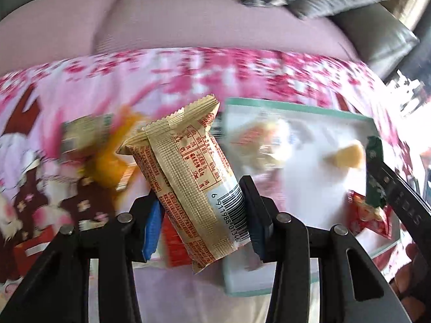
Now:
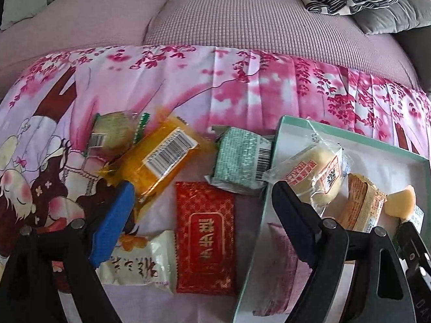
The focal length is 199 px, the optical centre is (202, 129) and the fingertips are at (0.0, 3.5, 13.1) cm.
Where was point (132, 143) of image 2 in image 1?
[101, 141]
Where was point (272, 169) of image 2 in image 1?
[224, 140]
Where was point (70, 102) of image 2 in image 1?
[35, 116]
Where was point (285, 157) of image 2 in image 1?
[234, 131]
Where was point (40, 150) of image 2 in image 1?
[16, 166]
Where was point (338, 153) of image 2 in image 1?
[281, 122]
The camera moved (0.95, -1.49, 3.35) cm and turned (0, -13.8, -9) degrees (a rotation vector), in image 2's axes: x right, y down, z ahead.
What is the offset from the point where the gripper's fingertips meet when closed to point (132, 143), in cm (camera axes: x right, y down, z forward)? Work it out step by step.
Match in image 1: (101, 141)
Lens distortion: too large to triangulate
Depth ≈ 21.2 cm
Right of the camera ≈ -7.7 cm
Down from the camera ≈ 1.5 cm
From the fingertips = (right, down, depth) - fingertips = (-7.7, 1.5, 21.2) - (0.0, 3.5, 13.1) = (-7.7, -2.0, 8.1) cm
Between the fingers? no
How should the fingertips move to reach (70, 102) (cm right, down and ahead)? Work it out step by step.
Match in image 1: (35, 116)
Lens distortion: too large to triangulate
Depth ≈ 25.2 cm
Right of the camera ≈ -19.9 cm
Down from the camera ≈ -4.2 cm
From the fingertips = (right, down, depth) - fingertips = (-19.9, -4.2, 25.2) - (0.0, 3.5, 13.1) = (-19.9, -7.7, 12.1) cm
Between the fingers? no
